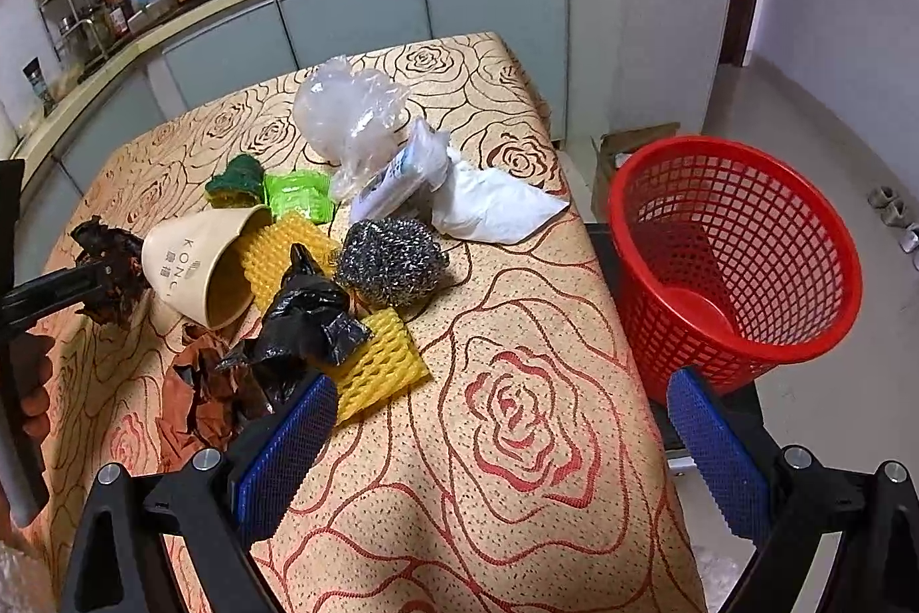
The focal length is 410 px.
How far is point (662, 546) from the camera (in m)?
0.13
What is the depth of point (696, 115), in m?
1.02
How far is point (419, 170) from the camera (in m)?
0.20
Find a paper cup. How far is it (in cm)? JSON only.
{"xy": [190, 260], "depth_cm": 20.9}
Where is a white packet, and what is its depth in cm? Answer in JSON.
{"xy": [489, 206], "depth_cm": 23.3}
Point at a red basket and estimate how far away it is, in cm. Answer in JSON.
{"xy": [740, 269], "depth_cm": 36.9}
